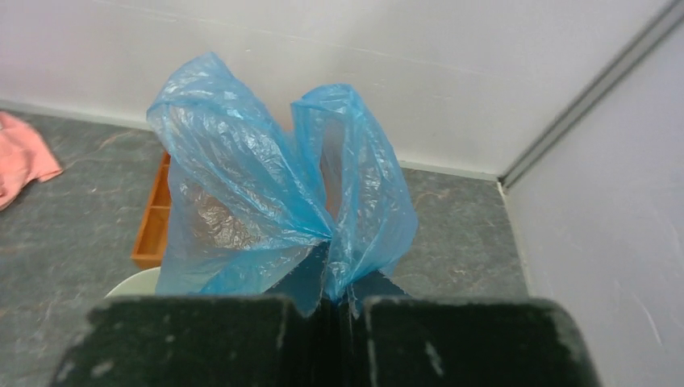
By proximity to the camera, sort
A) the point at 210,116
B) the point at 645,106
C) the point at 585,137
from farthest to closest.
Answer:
the point at 585,137
the point at 645,106
the point at 210,116

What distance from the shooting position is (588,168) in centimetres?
59.2

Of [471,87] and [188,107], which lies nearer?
[188,107]

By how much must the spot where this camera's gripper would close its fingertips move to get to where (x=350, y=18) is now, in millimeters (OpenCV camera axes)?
(17, -281, 370)

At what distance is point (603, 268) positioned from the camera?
1.759 ft

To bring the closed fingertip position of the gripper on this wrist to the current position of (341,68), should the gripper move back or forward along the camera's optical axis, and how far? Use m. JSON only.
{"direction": "forward", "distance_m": 0.439}

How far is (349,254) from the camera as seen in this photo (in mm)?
107

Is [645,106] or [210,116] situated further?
[645,106]

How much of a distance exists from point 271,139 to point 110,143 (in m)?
0.66

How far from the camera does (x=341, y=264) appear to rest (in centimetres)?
9.9

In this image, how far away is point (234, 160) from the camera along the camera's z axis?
0.14m

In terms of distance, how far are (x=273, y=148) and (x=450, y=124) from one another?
0.60 meters

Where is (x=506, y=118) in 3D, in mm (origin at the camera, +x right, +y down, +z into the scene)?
(316, -146, 661)

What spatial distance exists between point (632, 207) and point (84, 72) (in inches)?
36.26

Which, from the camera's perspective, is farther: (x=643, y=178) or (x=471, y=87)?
(x=471, y=87)

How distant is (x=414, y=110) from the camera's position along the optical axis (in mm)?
658

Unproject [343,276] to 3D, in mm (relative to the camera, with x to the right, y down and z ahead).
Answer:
(1, 21, 91)

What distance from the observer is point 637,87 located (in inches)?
20.67

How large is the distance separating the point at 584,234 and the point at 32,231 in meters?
0.89

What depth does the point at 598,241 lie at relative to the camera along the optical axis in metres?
0.55

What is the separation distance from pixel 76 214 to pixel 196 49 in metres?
0.34

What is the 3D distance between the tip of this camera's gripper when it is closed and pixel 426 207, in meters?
0.58

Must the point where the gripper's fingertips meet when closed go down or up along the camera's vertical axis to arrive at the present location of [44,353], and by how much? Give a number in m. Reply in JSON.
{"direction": "down", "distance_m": 0.195}

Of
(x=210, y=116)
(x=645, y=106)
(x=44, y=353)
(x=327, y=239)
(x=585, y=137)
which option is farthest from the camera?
(x=585, y=137)

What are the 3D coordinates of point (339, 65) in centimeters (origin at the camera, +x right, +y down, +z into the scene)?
(-0.2, -21.7, 58.5)

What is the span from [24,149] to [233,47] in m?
0.40

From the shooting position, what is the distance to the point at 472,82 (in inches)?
23.60
